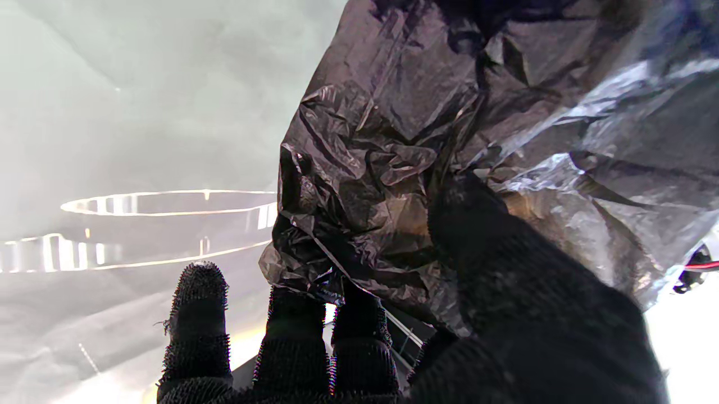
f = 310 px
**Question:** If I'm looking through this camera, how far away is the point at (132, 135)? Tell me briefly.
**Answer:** The point at (132, 135) appears at a camera distance of 16.8in.

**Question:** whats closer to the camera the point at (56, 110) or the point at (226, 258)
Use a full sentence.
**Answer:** Comparing the point at (56, 110) with the point at (226, 258), the nearer to the camera is the point at (56, 110).

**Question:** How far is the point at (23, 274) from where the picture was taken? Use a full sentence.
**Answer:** Seen from the camera, the point at (23, 274) lies at a depth of 15.4in.

